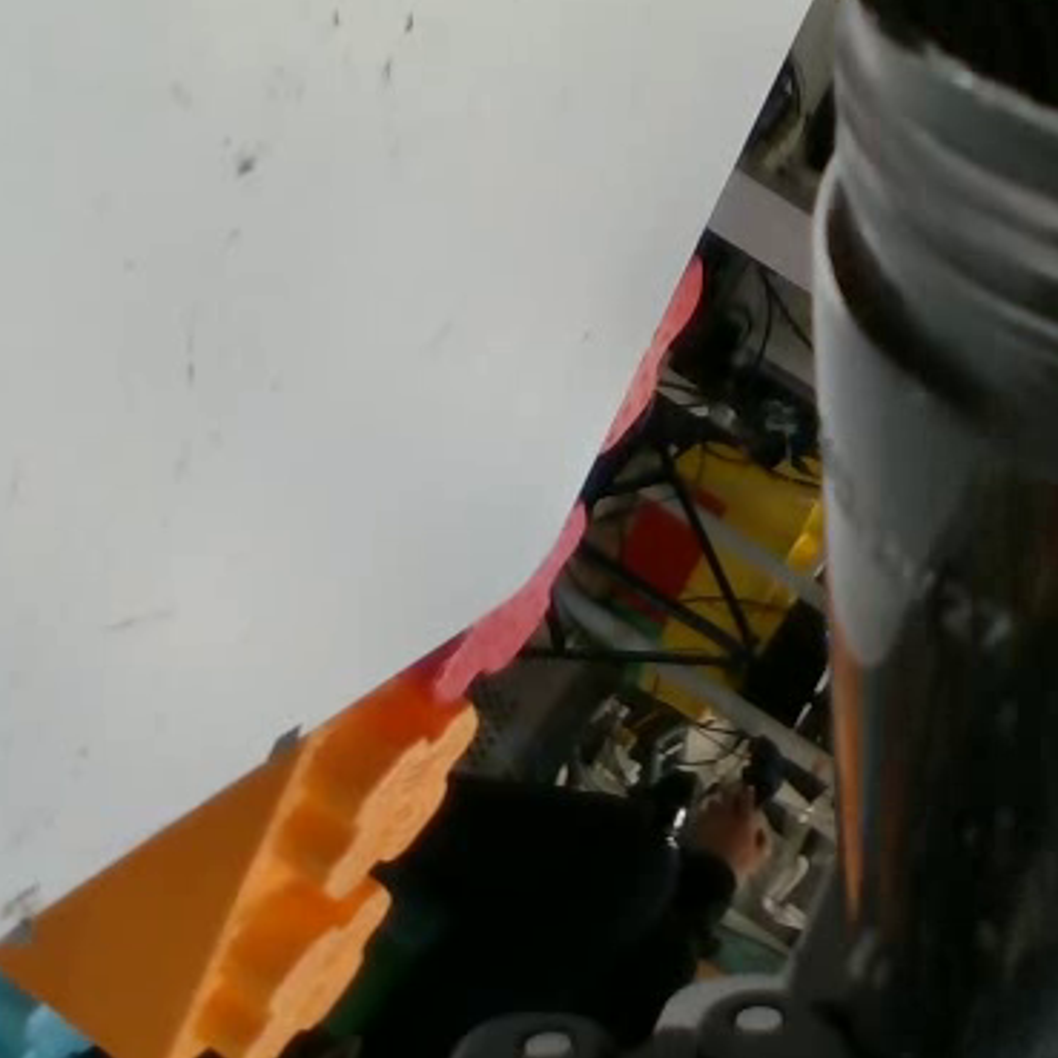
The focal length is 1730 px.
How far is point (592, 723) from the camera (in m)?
2.72
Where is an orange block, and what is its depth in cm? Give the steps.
Location: (225, 936)
Endpoints: (88, 1035), (443, 793)
Size in pixels = sqrt((443 - 88)^2 + (1035 - 793)^2) = 430 px
Actual size ≈ 23.6 cm
Distance from the camera = focal length * actual size / size in pixels = 1730 * 23.6 / 430 = 94.9 cm
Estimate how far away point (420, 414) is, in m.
0.53
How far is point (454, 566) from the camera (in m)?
0.63
